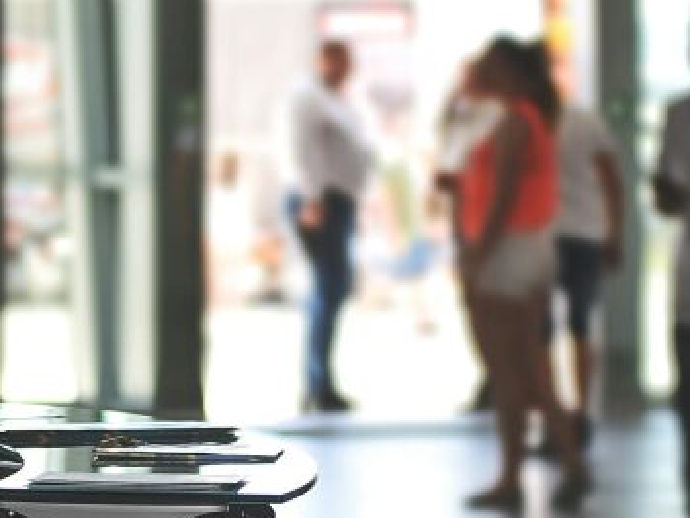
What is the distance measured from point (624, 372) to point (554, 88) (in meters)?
4.05

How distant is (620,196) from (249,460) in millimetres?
9511

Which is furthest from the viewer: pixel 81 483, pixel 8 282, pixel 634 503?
pixel 8 282

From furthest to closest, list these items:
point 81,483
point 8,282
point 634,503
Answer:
1. point 8,282
2. point 634,503
3. point 81,483

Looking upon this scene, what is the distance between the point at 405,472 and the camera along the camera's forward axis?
1277 centimetres

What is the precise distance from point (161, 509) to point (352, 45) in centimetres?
1358

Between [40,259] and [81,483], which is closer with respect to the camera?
[81,483]

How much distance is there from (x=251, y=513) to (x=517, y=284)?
7149mm

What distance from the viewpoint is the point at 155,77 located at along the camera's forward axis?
50.0ft

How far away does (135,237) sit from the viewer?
15.2 metres

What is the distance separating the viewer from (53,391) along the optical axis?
15.1 meters

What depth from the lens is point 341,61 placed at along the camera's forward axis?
15.4 meters

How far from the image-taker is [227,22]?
16437mm

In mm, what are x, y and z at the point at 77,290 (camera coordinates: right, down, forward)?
(-1364, 158, 15176)

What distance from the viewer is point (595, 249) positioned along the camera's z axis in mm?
13427

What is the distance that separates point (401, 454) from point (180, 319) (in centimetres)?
208

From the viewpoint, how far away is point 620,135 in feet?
52.5

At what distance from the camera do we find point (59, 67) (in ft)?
49.8

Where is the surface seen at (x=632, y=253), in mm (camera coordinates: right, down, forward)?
(1534, -29, 16099)

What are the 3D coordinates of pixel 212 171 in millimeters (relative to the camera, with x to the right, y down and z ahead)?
(-717, -474, 16106)

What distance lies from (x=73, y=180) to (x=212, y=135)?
1.23 m

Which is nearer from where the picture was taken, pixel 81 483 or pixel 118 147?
pixel 81 483

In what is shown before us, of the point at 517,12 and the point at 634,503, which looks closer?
the point at 634,503
